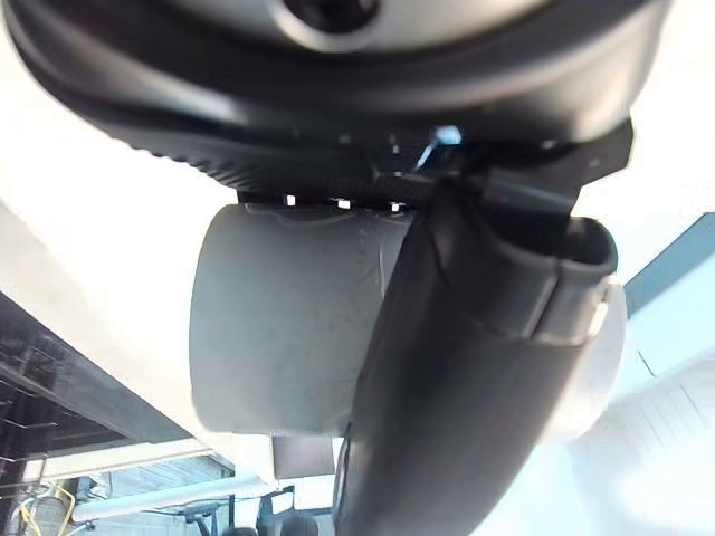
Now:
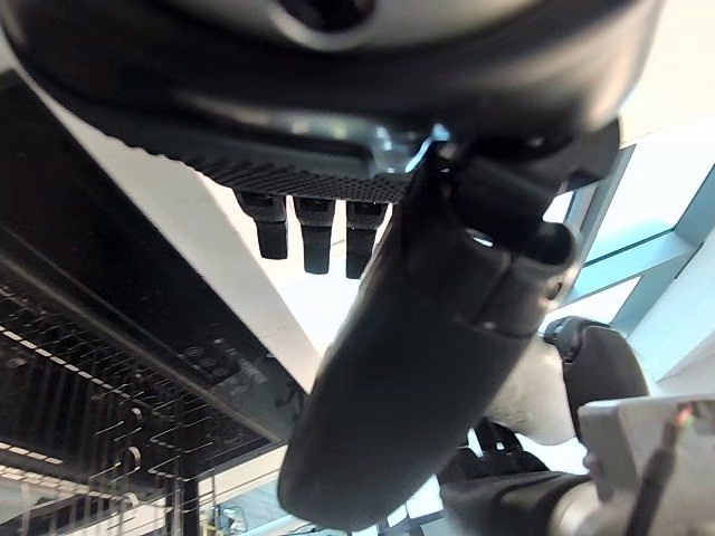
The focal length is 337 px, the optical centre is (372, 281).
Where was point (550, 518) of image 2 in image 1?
out of view
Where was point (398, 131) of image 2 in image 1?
on the gripper
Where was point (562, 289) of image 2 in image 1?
on the gripper
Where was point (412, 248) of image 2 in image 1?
on the gripper
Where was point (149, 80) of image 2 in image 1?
on the gripper
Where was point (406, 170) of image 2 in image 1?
on the gripper
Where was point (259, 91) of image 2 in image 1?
on the gripper
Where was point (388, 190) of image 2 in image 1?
on the gripper
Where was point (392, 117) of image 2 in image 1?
on the gripper
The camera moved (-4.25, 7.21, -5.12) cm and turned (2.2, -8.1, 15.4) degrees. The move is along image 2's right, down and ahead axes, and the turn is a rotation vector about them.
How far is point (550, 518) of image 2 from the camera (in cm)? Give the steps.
Match in image 1: out of view, so can't triangulate
Estimated depth ≈ 14.4 cm
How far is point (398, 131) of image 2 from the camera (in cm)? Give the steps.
Match in image 1: it moves with the camera, so can't triangulate
Estimated depth ≈ 5.3 cm
